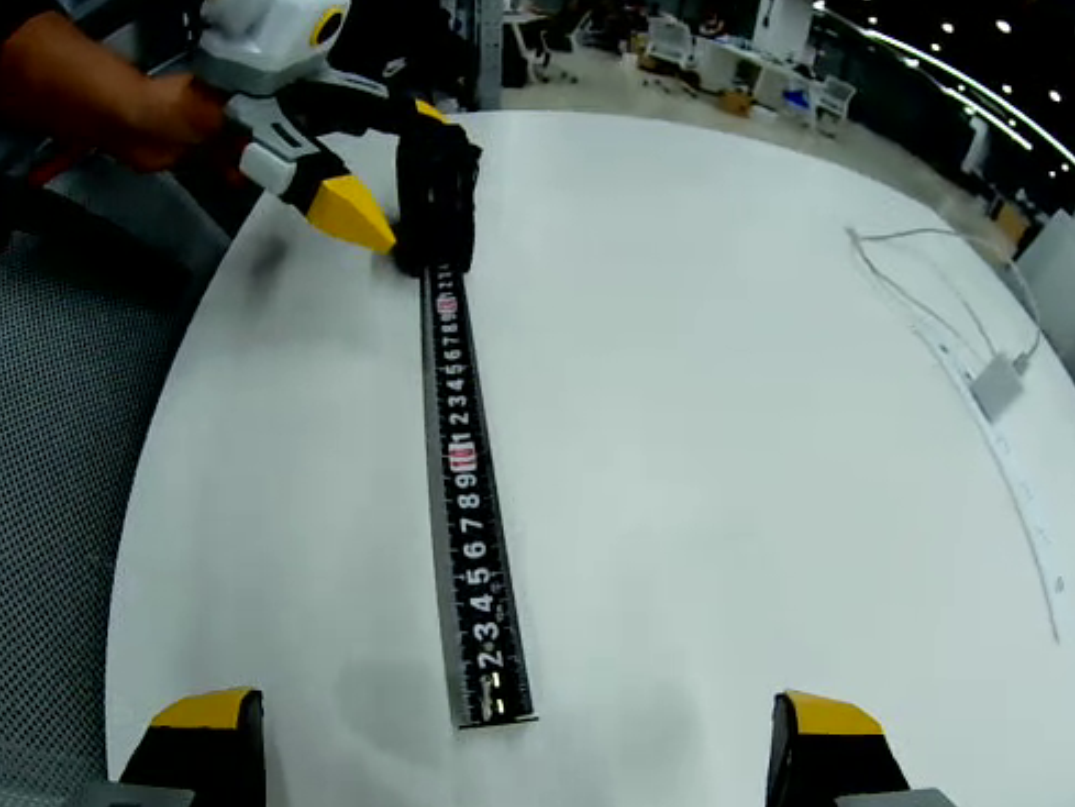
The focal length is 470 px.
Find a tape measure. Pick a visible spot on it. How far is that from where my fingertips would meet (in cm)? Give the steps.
Where the fingertips would meet: at (532, 679), depth ≈ 12.5 cm
Tape measure: at (491, 689), depth ≈ 13.9 cm
Forward = object depth - fingertip depth = 13.9 - 12.5 = 1.4 cm
Right of the fingertips ≈ -1.3 cm
Down from the fingertips ≈ 1.0 cm
Total distance = sqrt(forward^2 + right^2 + down^2) = sqrt(1.4^2 + (-1.3)^2 + 1.0^2) = 2.2 cm
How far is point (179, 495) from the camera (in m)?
0.182
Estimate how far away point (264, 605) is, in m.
0.161
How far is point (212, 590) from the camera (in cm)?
16.1
